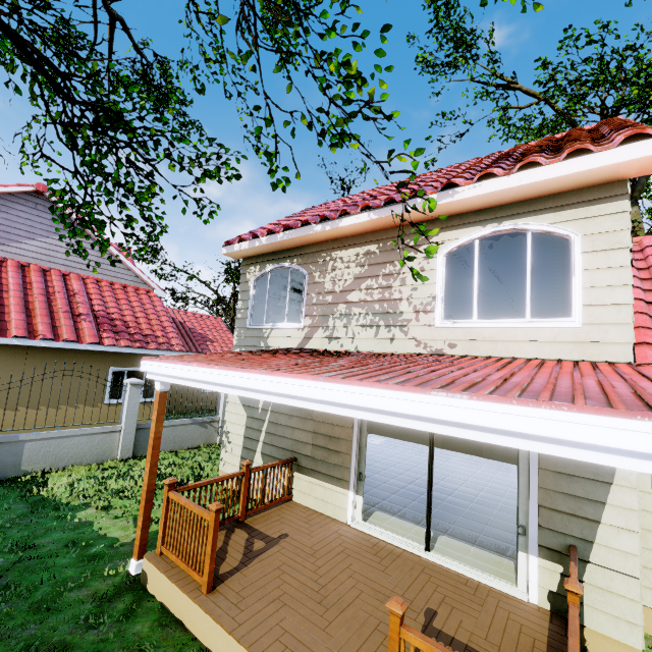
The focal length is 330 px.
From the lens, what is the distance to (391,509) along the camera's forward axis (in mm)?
6867

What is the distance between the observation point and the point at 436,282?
571cm

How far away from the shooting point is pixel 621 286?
13.9ft

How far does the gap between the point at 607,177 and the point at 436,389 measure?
4.37 meters

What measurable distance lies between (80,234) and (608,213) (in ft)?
28.0

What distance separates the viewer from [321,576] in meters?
4.54

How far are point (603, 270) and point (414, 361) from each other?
111 inches

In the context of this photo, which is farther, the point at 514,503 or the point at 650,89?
the point at 650,89

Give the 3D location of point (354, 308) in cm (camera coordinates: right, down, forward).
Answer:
(58, -37, 670)

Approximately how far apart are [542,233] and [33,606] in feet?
28.0

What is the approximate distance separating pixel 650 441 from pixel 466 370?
1.95 metres

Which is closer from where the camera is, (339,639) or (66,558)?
(339,639)

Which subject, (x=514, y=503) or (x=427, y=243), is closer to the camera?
(x=427, y=243)

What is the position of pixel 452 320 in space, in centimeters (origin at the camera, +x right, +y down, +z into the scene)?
(214, -9, 550)

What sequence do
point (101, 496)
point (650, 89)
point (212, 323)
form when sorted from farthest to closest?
point (212, 323) > point (650, 89) > point (101, 496)

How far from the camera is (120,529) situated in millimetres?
5973

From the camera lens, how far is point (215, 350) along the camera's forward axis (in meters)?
19.5

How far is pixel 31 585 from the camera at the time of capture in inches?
172

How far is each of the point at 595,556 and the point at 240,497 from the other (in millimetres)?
5222

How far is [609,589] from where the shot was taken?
3.92 m

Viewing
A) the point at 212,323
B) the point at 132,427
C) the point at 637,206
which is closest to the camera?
the point at 132,427

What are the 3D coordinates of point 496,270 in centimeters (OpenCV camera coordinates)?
(274, -89, 523)

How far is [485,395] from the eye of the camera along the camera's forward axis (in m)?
2.14
